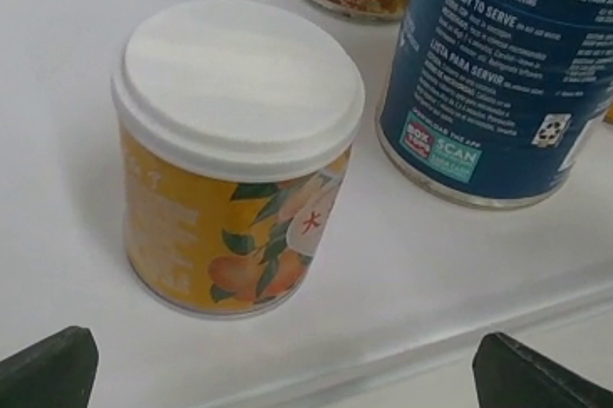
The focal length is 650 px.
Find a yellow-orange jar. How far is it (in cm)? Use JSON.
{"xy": [240, 97], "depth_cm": 16.0}
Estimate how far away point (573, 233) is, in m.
0.25
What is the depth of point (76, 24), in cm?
27.4
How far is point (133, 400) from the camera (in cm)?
18.5
